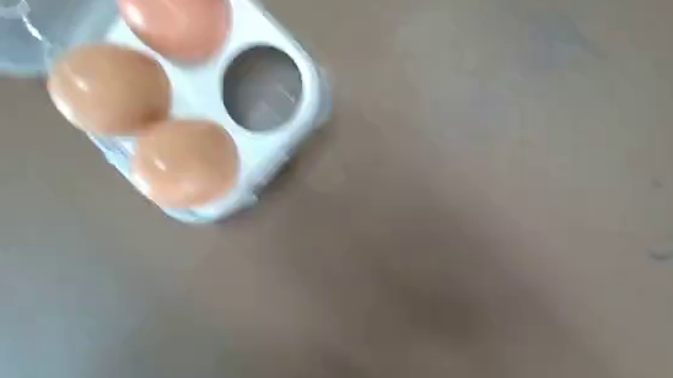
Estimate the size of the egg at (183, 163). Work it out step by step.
True size ≈ 4.5 cm
Edges: (132, 163), (238, 163)
Apparent size = 238 - 132 = 106 px
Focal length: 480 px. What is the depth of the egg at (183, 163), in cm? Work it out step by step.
Distance = focal length · true size / apparent size = 480 · 4.5 / 106 = 20.4 cm
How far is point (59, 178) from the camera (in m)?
0.273
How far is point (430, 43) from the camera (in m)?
0.237
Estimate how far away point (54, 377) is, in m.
0.300
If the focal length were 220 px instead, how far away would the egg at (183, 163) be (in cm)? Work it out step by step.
Distance = focal length · true size / apparent size = 220 · 4.5 / 106 = 9.3 cm
